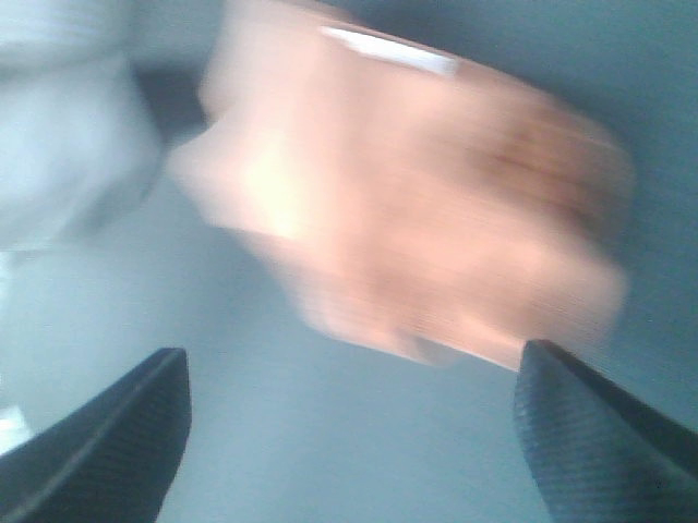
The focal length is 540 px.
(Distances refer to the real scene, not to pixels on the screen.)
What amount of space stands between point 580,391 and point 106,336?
436mm

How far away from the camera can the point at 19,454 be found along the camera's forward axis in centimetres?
7.7

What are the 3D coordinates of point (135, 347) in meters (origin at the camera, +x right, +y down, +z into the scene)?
(-0.172, 0.084, 0.442)

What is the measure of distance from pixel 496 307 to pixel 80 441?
0.194 metres

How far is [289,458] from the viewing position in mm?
353

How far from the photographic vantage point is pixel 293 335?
35.5 cm

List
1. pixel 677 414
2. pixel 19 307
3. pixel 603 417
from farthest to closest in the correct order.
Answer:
pixel 19 307, pixel 677 414, pixel 603 417

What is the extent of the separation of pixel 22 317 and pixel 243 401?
0.242m

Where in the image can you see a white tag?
(387, 51)

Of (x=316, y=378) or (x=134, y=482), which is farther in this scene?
(x=316, y=378)

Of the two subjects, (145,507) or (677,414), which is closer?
(145,507)

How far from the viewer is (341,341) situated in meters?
0.325

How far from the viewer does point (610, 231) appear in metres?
0.224

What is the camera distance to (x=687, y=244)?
0.679 ft

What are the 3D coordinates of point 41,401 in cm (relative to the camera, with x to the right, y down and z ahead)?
(-26.7, 13.8, 47.9)

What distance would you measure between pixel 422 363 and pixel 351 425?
65mm

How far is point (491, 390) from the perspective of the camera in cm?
25.8

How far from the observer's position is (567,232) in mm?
229
